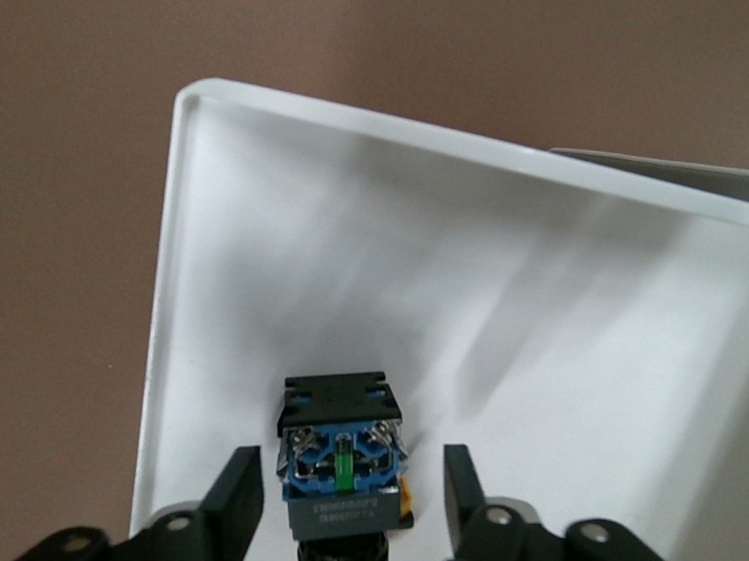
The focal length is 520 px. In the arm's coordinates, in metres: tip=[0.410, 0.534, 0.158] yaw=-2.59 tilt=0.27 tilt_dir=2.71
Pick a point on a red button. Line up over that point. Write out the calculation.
Red button: pixel (341, 493)
Spot straight below the gripper: (351, 468)
Gap right in the image ≈ -0.005 m
Gap up in the image ≈ 0.003 m
Image right, in the arm's axes = (cos(yaw), sin(yaw)) = (cos(-2.59), sin(-2.59)) = (-0.852, -0.524)
Image up, in the arm's axes = (-sin(yaw), cos(yaw)) = (0.524, -0.852)
Move = gap right × image right + gap up × image up = -0.005 × (-0.852, -0.524) + 0.003 × (0.524, -0.852) = (0.006, 0.000) m
Goal = tip + move = (0.410, 0.534) + (0.006, 0.000) = (0.416, 0.534) m
Distance to move = √(0.006² + 0.000²) = 0.006 m
Lined up to begin with (within 0.02 m)? 0.006 < 0.02, so yes
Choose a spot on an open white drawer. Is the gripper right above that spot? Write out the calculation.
Open white drawer: pixel (355, 264)
Spot straight below the gripper: (351, 468)
Gap right in the image ≈ 0.005 m
Gap up in the image ≈ 0.062 m
Image right, in the arm's axes = (cos(yaw), sin(yaw)) = (cos(-2.59), sin(-2.59)) = (-0.852, -0.524)
Image up, in the arm's axes = (-sin(yaw), cos(yaw)) = (0.524, -0.852)
Move = gap right × image right + gap up × image up = 0.005 × (-0.852, -0.524) + 0.062 × (0.524, -0.852) = (0.028, -0.055) m
Goal = tip + move = (0.410, 0.534) + (0.028, -0.055) = (0.438, 0.479) m
Distance to move = √(0.028² + (-0.055)²) = 0.062 m
Lined up (within 0.02 m)? 0.062 ≥ 0.02, so no
